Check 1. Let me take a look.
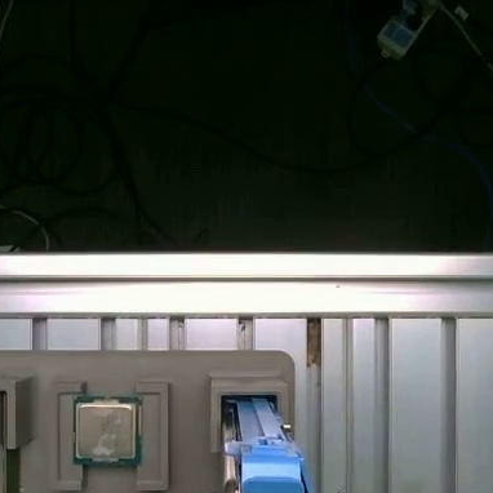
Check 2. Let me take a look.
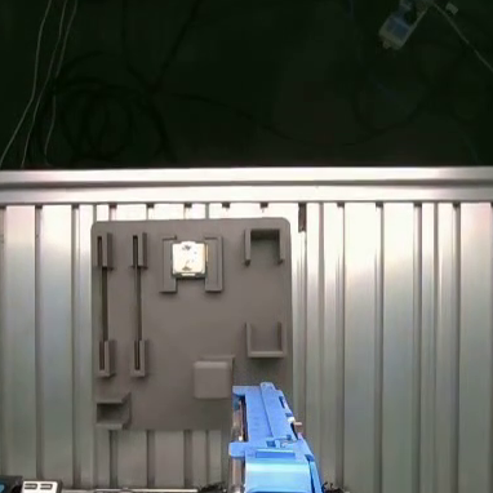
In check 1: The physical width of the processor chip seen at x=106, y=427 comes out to 0.04 meters.
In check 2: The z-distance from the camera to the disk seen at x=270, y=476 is 0.13 meters.
